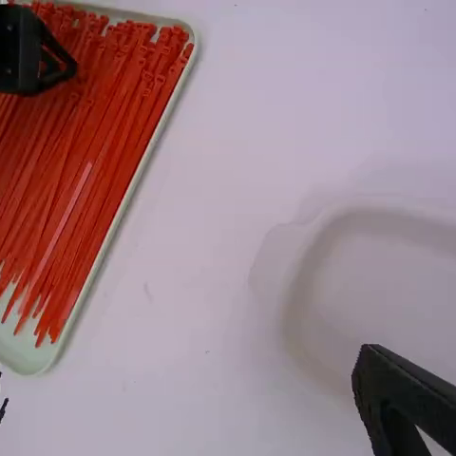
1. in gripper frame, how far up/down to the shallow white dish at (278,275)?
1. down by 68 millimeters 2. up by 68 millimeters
1
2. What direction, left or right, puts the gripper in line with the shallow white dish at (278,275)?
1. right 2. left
1
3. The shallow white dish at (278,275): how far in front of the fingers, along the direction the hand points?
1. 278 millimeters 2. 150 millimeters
2
